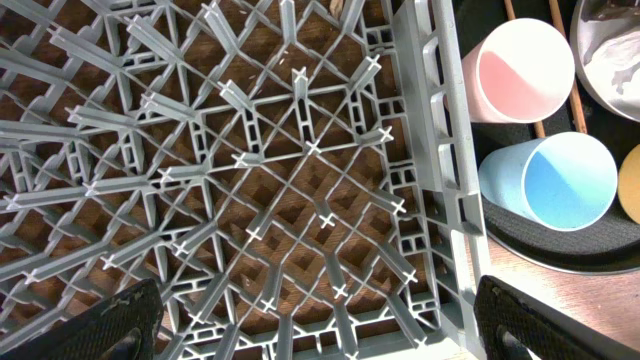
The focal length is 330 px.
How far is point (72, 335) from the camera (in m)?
0.063
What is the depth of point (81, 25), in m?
0.296
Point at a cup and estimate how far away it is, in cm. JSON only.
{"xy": [547, 176], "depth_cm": 29.4}
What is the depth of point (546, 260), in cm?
32.7
